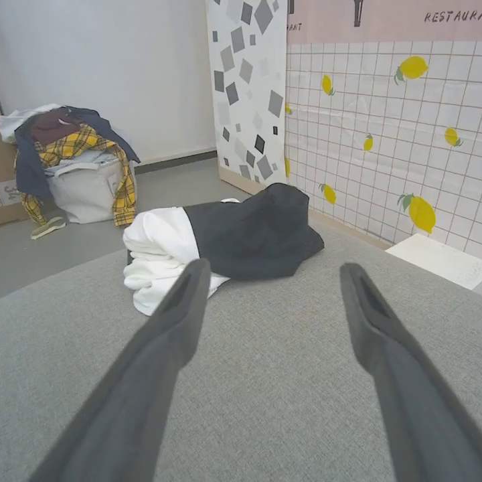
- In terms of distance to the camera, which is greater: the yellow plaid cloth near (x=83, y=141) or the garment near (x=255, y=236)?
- The yellow plaid cloth.
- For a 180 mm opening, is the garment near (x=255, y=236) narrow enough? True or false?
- True.
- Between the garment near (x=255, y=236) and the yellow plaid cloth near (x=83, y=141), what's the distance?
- Approx. 1.134 m.
